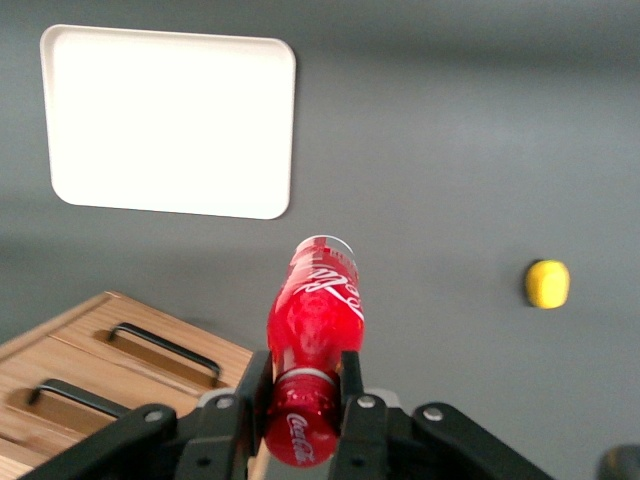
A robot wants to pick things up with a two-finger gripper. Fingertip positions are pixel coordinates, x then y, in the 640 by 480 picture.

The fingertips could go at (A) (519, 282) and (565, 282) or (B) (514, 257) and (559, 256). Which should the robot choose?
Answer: A

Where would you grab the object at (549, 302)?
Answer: [[519, 299], [568, 270]]

